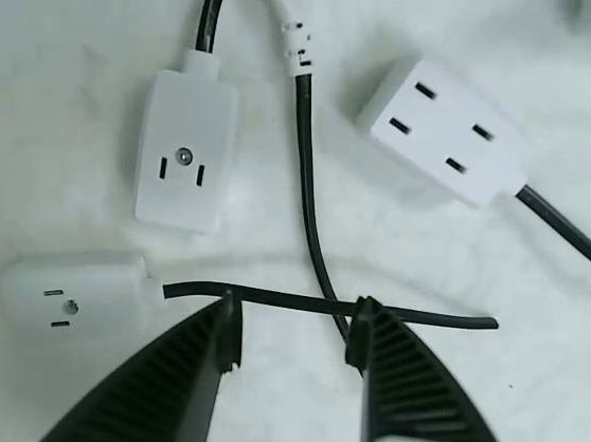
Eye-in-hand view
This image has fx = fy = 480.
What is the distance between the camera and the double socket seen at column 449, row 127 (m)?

0.146 m

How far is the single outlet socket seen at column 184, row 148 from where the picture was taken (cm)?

15.2 cm

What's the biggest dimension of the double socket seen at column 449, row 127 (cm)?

5.7 cm

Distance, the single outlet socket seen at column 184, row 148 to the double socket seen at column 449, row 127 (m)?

0.081 m

